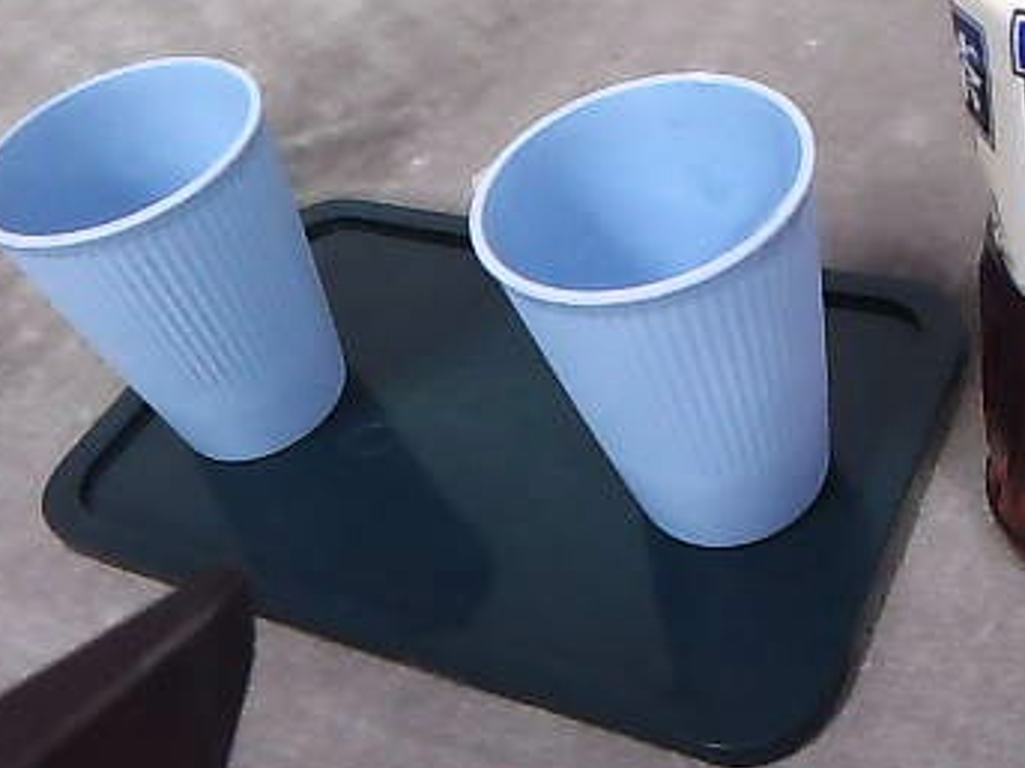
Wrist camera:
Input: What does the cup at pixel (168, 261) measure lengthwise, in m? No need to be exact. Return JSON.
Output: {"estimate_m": 0.12}
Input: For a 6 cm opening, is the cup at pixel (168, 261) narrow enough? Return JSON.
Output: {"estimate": false}
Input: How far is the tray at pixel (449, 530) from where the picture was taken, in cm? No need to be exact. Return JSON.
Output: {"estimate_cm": 39}
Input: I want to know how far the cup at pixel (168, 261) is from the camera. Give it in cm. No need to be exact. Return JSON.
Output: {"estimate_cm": 36}
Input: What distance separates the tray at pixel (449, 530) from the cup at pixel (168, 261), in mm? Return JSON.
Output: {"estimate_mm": 109}
